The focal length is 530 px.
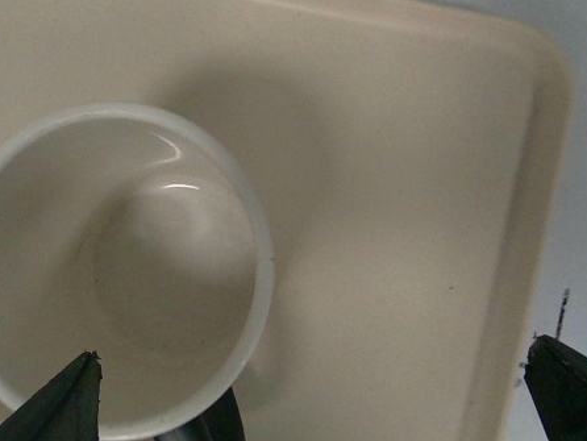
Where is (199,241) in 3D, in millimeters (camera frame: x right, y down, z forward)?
(-41, 9, 226)

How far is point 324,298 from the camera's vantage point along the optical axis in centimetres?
23.2

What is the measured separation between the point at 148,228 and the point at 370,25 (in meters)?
0.139

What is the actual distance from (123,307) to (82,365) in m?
0.139

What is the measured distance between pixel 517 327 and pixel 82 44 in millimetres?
241

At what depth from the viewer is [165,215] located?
0.752ft

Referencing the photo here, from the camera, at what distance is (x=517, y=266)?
23.3cm

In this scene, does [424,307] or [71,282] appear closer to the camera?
[71,282]

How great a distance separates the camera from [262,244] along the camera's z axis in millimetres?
158

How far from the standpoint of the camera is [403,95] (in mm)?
245

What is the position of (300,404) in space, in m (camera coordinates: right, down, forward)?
(0.003, 0.080, 0.226)

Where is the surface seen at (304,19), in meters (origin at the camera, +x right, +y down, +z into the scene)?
(0.005, -0.095, 0.251)

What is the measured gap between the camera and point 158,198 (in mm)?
231

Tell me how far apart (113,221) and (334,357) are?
0.115m

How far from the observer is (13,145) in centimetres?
15.5

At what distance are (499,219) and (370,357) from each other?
0.082 m

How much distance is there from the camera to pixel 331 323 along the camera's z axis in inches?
9.07

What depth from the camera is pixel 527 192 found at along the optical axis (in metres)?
0.237

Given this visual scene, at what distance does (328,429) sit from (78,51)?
0.213m

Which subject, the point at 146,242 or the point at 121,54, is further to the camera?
the point at 121,54
